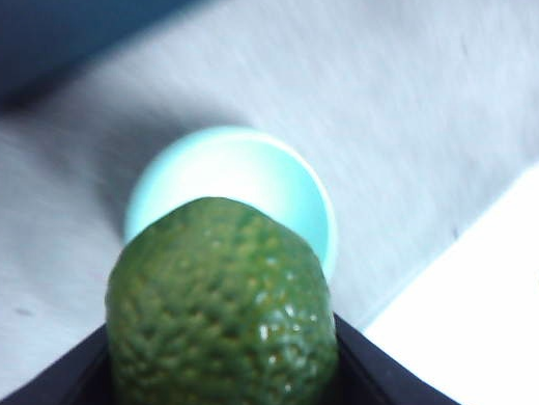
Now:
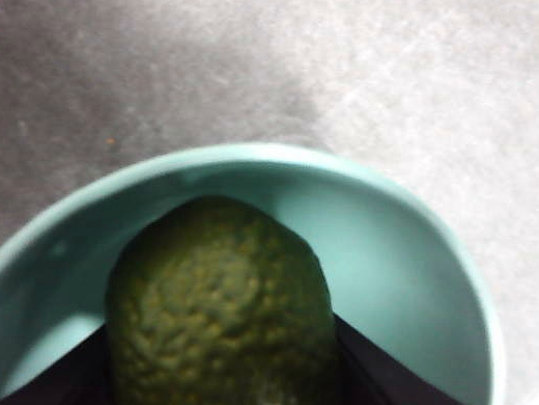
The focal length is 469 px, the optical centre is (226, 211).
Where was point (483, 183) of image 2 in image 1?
[351, 194]
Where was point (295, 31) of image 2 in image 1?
[268, 120]
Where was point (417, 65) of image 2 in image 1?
[318, 139]
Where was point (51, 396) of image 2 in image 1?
on the gripper
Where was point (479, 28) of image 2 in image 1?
[344, 128]
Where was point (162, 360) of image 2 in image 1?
moved
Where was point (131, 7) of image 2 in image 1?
[204, 103]
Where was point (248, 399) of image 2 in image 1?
moved
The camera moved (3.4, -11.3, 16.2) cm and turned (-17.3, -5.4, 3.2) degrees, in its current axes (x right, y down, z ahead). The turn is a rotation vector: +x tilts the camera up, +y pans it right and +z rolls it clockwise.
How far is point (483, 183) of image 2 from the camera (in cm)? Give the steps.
Match in image 1: (351, 194)
Lens distortion: small
With the camera's turn undone = (351, 194) rotated by (17.3, 5.4, -3.2) degrees = (404, 34)
Shift in y = 34 − 183 = -149 px
Pixels from centre = 34 − 211 = -177 px
Depth = (focal length × move down − pixels from centre × move ahead) ÷ shift = (469 × (-11.3) − (-177) × 16.2) ÷ (-149) = (-5299.7 − (-2867.4)) ÷ (-149) = -2432.3 ÷ (-149) = 16.3 cm
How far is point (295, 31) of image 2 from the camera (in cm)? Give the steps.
Match in image 1: (268, 120)
Lens distortion: small
With the camera's turn undone = (268, 120) rotated by (17.3, 5.4, -3.2) degrees = (311, -48)
Shift in y = -48 − 31 = -79 px
Pixels from centre = -48 − 211 = -259 px
Depth = (focal length × move down − pixels from centre × move ahead) ÷ shift = (469 × (-11.3) − (-259) × 16.2) ÷ (-79) = (-5299.7 − (-4195.8)) ÷ (-79) = -1103.9 ÷ (-79) = 14.0 cm
